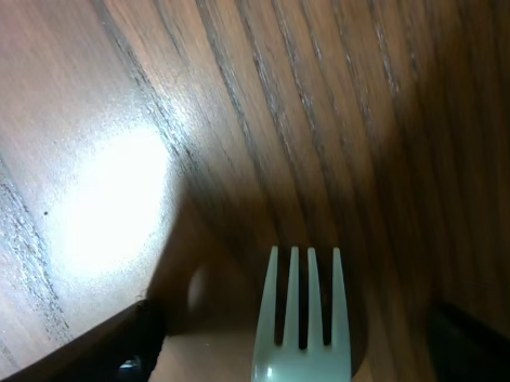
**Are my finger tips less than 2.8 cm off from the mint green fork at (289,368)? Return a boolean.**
True

